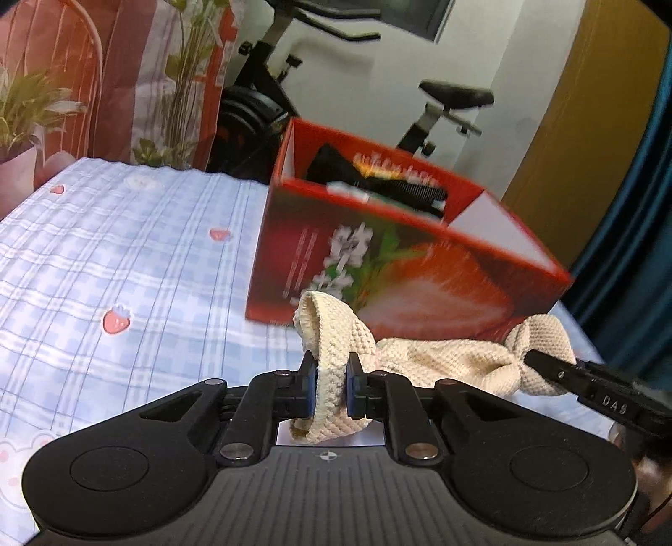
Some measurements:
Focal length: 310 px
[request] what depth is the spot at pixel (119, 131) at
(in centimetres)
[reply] It's roughly 47.7 cm from the lens.
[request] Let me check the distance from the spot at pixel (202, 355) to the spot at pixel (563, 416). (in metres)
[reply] I get 0.399 m.
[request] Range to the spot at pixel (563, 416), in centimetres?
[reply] Roughly 27.8 cm.
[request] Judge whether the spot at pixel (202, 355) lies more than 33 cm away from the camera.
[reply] No
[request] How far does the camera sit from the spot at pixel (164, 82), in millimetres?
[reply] Roughly 529 mm.
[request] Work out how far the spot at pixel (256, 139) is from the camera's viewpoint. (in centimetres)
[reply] I'd estimate 96.7 cm.
